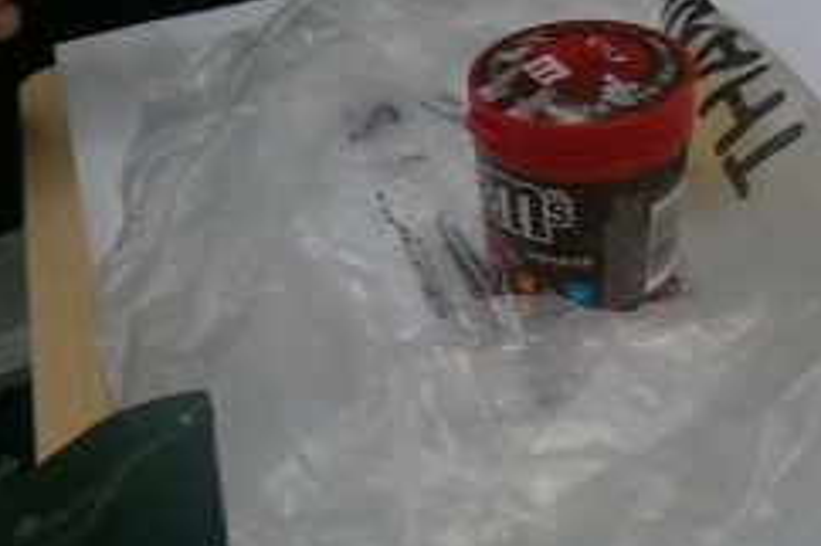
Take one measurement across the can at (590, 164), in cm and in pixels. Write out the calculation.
Real size: about 5.8 cm
Edges: (476, 164), (683, 164)
Size in the image = 683 - 476 = 207 px
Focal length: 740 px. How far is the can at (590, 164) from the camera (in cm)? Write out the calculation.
Depth = focal length * real size / size in the image = 740 * 5.8 / 207 = 20.7 cm
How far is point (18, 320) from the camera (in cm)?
126.1
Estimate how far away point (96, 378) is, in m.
0.263
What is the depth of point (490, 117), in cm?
19.5
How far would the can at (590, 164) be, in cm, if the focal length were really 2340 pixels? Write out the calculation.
Depth = focal length * real size / size in the image = 2340 * 5.8 / 207 = 65.6 cm
